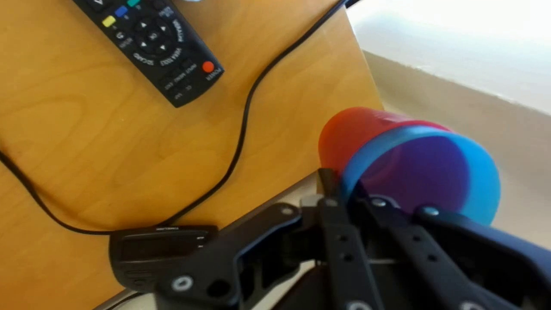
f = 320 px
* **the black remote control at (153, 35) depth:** 22.0 cm
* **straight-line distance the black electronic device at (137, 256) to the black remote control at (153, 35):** 19.5 cm
